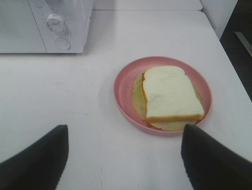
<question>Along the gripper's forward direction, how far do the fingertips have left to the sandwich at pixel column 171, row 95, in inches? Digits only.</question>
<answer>9.7</answer>
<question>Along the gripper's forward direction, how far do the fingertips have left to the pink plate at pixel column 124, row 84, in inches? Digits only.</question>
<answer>12.6</answer>
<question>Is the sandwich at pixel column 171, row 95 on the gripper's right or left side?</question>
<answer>right</answer>
